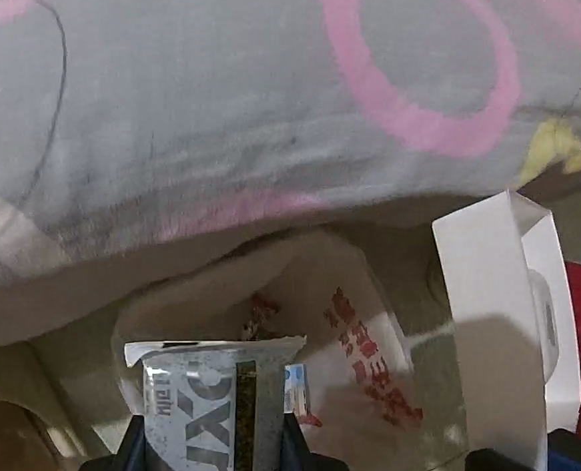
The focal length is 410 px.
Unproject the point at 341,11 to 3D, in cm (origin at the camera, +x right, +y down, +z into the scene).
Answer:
(2.3, -8.5, 13.7)

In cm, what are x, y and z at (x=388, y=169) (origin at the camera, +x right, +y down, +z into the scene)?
(3.4, -2.3, 13.8)

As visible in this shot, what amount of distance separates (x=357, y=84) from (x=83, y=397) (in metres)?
0.498

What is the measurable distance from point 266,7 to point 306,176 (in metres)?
0.063

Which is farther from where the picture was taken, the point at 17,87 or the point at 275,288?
the point at 275,288

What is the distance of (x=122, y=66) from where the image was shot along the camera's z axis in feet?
0.362

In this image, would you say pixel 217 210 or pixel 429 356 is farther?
pixel 429 356

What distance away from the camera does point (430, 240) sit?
643mm

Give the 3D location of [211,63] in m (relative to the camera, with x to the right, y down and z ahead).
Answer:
(-0.022, -0.055, 0.119)

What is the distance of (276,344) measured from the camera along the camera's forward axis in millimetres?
109

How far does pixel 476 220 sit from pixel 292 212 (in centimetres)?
6.0

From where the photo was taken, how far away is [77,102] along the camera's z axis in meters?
0.105

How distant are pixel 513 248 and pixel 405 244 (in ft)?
1.739

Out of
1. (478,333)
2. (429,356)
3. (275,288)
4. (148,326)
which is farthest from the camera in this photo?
(429,356)

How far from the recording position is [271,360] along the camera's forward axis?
106 millimetres

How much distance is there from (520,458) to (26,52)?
0.201 meters

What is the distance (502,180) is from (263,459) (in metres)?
0.143

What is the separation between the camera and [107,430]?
44.3cm

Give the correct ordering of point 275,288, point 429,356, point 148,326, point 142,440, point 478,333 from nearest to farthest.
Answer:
point 142,440 < point 478,333 < point 148,326 < point 275,288 < point 429,356

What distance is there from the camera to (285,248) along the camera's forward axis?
0.345 meters

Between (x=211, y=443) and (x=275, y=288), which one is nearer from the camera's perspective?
(x=211, y=443)

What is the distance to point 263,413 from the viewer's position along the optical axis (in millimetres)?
101

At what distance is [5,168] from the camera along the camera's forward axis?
9.6 cm
